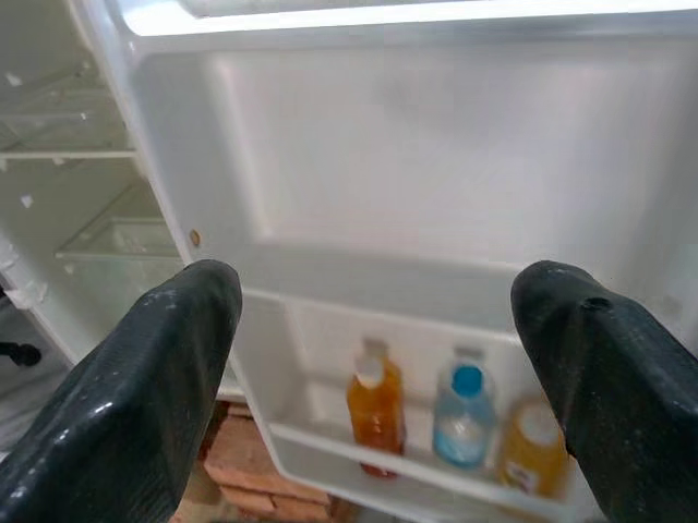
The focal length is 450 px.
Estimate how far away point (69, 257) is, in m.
0.744
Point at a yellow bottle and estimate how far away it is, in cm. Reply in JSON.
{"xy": [534, 449], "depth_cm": 42.5}
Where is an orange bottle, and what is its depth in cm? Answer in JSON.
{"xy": [376, 409], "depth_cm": 48.5}
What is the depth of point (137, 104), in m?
0.290
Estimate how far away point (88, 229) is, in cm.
80.6
